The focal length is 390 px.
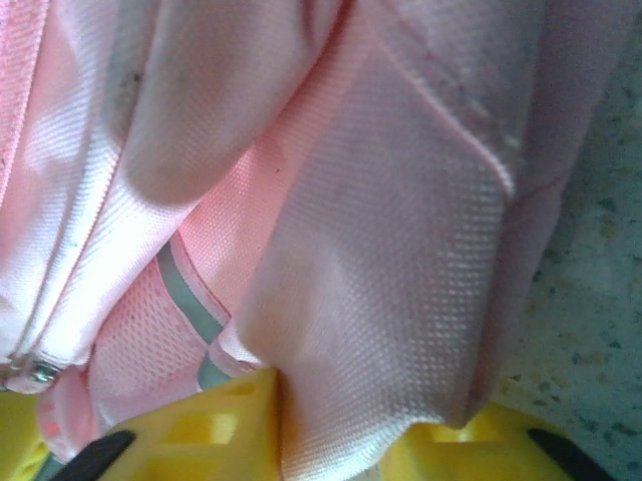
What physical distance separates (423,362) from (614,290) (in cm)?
3.6

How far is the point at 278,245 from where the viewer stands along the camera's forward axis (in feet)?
0.267

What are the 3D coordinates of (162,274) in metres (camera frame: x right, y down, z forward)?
(-0.054, 0.010, 0.131)

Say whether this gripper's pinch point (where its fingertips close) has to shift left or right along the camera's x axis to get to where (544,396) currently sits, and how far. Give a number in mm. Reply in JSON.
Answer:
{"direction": "right", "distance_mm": 42}

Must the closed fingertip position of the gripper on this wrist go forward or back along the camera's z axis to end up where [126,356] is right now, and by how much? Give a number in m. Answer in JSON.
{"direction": "forward", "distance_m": 0.040}

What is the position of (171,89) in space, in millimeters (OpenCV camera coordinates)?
(-30, -31, 77)

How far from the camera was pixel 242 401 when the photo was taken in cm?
7.4

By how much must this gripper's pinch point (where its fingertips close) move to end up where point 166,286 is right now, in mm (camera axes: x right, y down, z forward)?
(-53, -21, 37)

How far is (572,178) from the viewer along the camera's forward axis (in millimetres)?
67

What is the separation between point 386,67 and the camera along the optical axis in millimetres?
60

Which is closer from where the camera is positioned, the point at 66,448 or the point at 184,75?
the point at 184,75

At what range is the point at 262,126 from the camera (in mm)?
86

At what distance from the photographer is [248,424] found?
66mm

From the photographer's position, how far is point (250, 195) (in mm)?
104

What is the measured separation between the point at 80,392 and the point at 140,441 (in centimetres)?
12.5

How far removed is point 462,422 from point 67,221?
10.7 centimetres

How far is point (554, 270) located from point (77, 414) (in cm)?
18.0

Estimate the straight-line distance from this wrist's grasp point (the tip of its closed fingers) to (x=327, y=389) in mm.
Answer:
20

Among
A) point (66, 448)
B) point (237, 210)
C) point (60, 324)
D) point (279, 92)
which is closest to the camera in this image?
point (279, 92)

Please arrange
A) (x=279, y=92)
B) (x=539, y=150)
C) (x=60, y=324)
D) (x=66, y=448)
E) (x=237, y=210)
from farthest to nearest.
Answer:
1. (x=66, y=448)
2. (x=60, y=324)
3. (x=237, y=210)
4. (x=279, y=92)
5. (x=539, y=150)

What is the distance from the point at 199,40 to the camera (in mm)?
72

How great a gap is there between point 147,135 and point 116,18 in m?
0.022

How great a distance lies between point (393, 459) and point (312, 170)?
5.4cm

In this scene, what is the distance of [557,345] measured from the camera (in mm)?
73

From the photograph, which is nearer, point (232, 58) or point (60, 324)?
point (232, 58)

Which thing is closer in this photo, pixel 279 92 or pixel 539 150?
pixel 539 150

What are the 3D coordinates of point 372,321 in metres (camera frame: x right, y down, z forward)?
(0.008, 0.013, 0.065)
